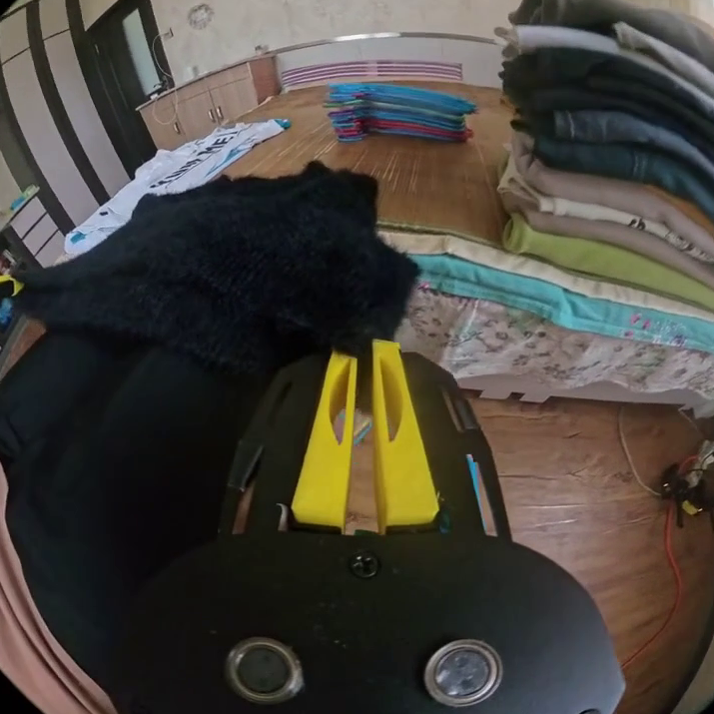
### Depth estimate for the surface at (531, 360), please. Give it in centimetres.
44.6 cm.

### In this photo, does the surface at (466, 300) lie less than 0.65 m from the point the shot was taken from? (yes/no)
Yes.

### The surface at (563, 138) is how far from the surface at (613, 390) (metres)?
0.714 m.

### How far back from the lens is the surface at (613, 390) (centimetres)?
56.4 cm.

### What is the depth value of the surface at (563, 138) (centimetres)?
16.1 cm.

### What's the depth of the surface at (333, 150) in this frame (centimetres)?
52.7 cm.

